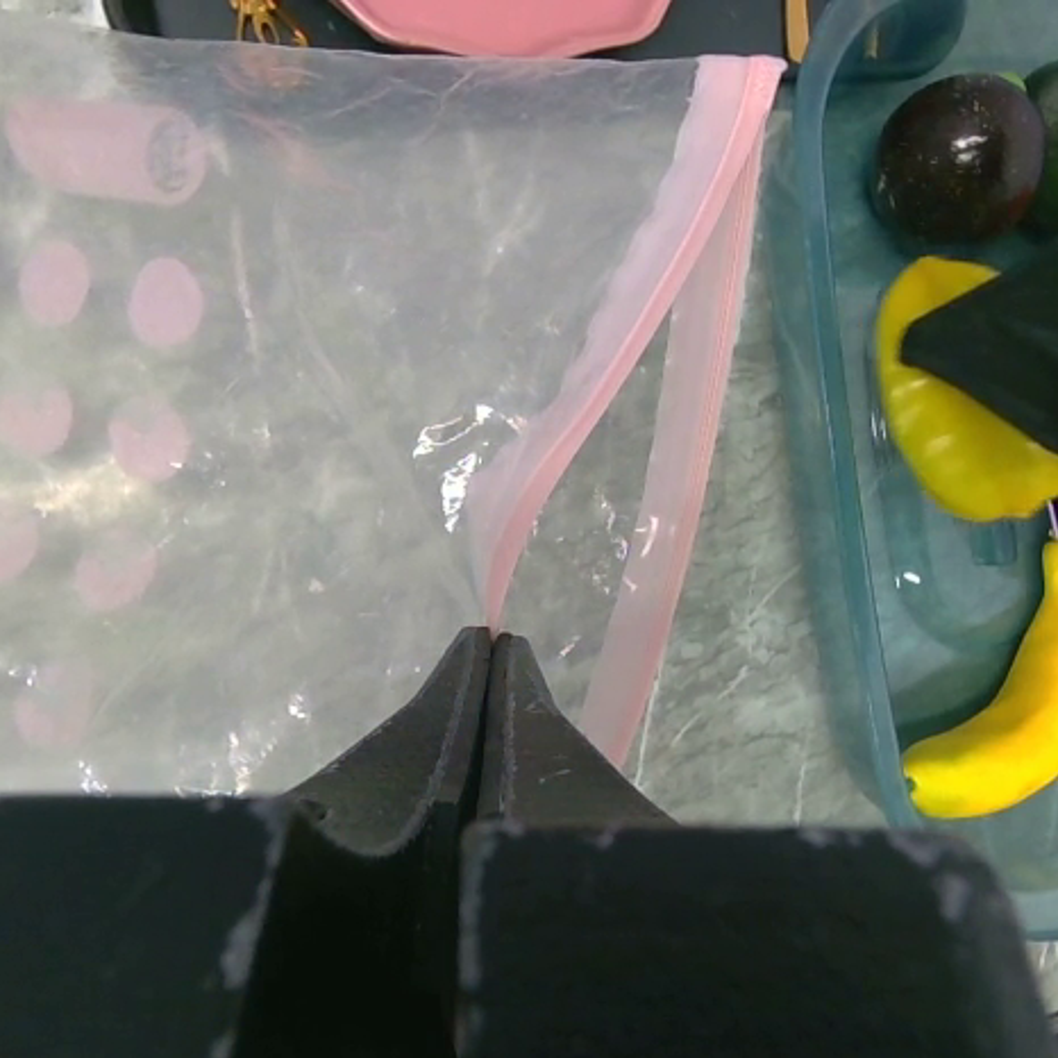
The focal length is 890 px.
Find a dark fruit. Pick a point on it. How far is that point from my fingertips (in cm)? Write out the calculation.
Where the fingertips would meet: pixel (497, 656), depth ≈ 14.9 cm
Dark fruit: pixel (961, 148), depth ≈ 33.2 cm
Ahead = object depth − fingertip depth = 33.2 − 14.9 = 18.3 cm
Right of the fingertips ≈ 16.8 cm
Down from the fingertips ≈ -17.0 cm
Straight-line distance = √(ahead² + right² + down²) = √(18.3² + 16.8² + (-17.0)²) = 30.1 cm
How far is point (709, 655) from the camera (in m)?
0.365
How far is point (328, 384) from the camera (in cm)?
32.2
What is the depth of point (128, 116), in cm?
30.2
